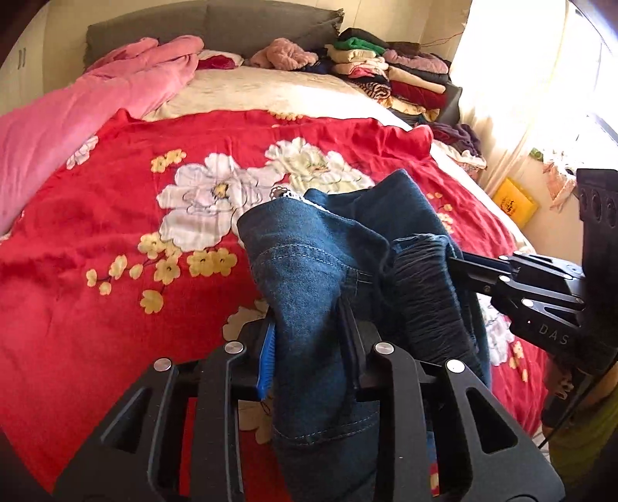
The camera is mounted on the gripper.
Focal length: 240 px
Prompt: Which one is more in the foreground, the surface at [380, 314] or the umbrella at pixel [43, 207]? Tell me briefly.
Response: I can't find the umbrella in this picture.

Prompt: Quick one: depth of the red floral blanket at pixel [116, 232]? Tell me briefly.
Response: Roughly 18cm.

Prompt: Need depth of the surface at [111, 282] from the camera. Tell me briefly.
Response: It's about 16cm away.

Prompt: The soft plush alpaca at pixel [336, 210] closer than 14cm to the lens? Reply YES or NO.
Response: This image doesn't seem to have a soft plush alpaca in it.

